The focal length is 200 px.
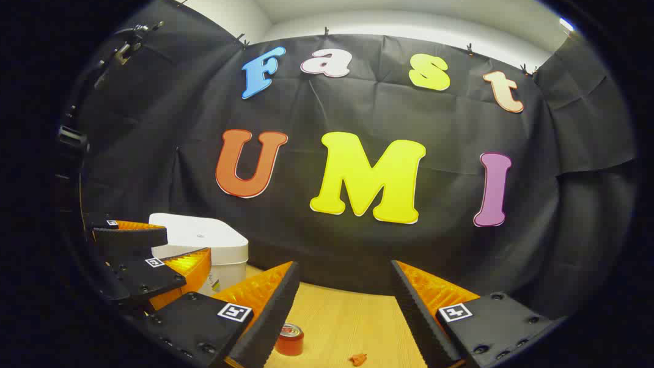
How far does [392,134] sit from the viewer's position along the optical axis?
0.67 m

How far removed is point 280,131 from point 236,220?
0.47 meters

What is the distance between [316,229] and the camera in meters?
0.68

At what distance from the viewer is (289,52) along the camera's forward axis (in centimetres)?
86.7

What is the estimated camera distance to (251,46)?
928 mm

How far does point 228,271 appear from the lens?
13.47 inches

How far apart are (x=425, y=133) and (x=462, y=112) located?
9.46 inches

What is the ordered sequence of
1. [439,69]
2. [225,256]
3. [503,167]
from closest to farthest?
[225,256] → [503,167] → [439,69]

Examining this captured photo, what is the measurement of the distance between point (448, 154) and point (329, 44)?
36.45 inches

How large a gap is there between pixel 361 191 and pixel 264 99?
2.217ft

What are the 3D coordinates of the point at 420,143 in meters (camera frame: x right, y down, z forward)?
(0.341, -0.170, 0.642)

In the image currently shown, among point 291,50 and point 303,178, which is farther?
point 291,50

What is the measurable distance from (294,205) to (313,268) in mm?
285

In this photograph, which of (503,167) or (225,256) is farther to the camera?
(503,167)

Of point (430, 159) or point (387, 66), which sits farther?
point (387, 66)

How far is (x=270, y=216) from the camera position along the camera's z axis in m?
0.73

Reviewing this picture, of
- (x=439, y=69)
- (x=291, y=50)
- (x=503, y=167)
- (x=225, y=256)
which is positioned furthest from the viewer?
(x=291, y=50)

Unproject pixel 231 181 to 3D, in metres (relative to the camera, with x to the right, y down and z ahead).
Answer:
(-0.423, -0.008, 0.784)

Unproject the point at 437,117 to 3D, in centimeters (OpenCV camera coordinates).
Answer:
(43.8, -30.7, 64.8)

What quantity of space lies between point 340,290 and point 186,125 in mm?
1194

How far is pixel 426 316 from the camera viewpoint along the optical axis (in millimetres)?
61

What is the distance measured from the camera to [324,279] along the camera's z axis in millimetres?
688

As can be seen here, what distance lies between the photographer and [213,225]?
455 millimetres
